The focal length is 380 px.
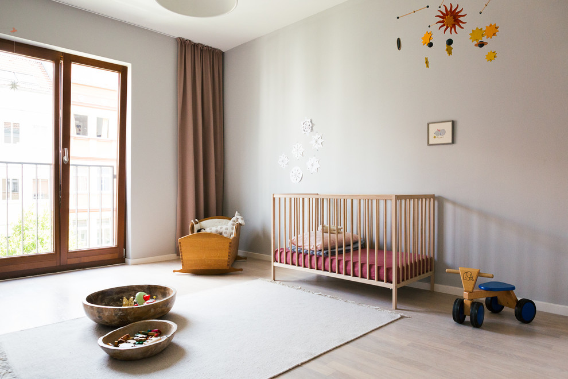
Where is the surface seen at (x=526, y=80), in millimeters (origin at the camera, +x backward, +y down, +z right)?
(-2594, -748, 1671)

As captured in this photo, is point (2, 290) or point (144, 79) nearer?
point (2, 290)

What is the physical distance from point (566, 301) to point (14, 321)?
3.50 m

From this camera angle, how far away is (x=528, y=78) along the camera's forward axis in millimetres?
2586

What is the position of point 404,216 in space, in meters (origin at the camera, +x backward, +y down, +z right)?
(-2.61, 0.19, 0.83)

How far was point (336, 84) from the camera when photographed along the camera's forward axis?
3707 millimetres

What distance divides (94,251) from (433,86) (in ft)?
12.0

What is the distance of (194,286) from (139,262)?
1.34m

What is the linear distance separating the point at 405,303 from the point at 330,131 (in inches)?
70.7

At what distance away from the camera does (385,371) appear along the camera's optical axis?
167 centimetres

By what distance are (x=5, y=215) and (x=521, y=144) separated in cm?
441

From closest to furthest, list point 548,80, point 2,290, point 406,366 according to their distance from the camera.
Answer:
point 406,366 < point 548,80 < point 2,290

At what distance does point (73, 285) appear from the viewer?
10.5 ft

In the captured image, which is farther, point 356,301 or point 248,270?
point 248,270

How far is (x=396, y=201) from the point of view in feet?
9.36

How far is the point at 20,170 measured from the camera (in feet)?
11.9

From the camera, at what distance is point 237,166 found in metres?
4.77

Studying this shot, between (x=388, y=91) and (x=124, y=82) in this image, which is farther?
(x=124, y=82)

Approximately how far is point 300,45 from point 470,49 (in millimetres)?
1790

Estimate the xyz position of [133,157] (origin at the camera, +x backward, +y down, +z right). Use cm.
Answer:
(-416, -35, -166)

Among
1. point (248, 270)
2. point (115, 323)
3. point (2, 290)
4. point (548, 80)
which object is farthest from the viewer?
point (248, 270)

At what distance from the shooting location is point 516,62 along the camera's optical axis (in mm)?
2637

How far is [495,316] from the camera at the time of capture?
2.43 meters
